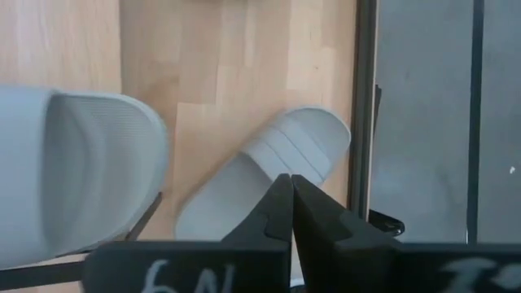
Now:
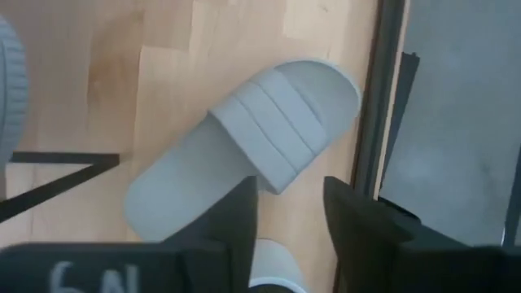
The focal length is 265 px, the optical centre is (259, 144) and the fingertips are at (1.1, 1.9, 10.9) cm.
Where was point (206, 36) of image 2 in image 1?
[228, 92]
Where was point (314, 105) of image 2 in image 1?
[317, 142]
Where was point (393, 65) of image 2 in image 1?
[371, 106]
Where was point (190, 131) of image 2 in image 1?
[224, 167]
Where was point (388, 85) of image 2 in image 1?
[369, 122]
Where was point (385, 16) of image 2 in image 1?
[361, 72]
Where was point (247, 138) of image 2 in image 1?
[275, 171]
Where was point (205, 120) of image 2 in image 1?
[237, 158]
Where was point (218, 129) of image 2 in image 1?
[248, 164]
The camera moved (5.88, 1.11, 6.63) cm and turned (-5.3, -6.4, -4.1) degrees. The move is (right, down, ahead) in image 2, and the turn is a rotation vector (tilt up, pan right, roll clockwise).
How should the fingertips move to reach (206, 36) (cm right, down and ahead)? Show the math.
In image 1: (228, 92)
Lens distortion: small
Without the rotation = (228, 92) rotated by (5.3, 6.4, 4.1) degrees = (262, 65)
Shift in x = 262 - 206 = 56 px
Pixels from centre = 262 - 259 = 3 px
Depth = (focal length × move right - pixels from centre × move ahead) / shift = (265 × 5.88 - 3 × 6.63) / 56 = (1558.2 - 19.89) / 56 = 1538.31 / 56 = 27.5 cm
Right of the camera = (x - centre x) × depth / focal length = (206 - 259) × 27.5 / 265 = -5.5 cm
Down from the camera = (y - centre y) × depth / focal length = (36 - 144) × 27.5 / 265 = -11.2 cm
Offset = (right, down, depth) - fingertips = (-5.5, -11.2, 27.5) - (1.1, 1.9, 10.9) = (-6.6, -13.1, 16.6) cm
Is that point where the fingertips would close? no
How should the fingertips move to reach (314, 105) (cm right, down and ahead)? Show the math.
In image 1: (317, 142)
Lens distortion: small
Without the rotation = (317, 142) rotated by (5.3, 6.4, 4.1) degrees = (350, 122)
Shift in x = 350 - 314 = 36 px
Pixels from centre = 350 - 259 = 91 px
Depth = (focal length × move right - pixels from centre × move ahead) / shift = (265 × 5.88 - 91 × 6.63) / 36 = (1558.2 - 603.33) / 36 = 954.87 / 36 = 26.5 cm
Right of the camera = (x - centre x) × depth / focal length = (314 - 259) × 26.5 / 265 = 5.5 cm
Down from the camera = (y - centre y) × depth / focal length = (105 - 144) × 26.5 / 265 = -3.9 cm
Offset = (right, down, depth) - fingertips = (5.5, -3.9, 26.5) - (1.1, 1.9, 10.9) = (4.4, -5.8, 15.6) cm
Is that point where the fingertips would close? no
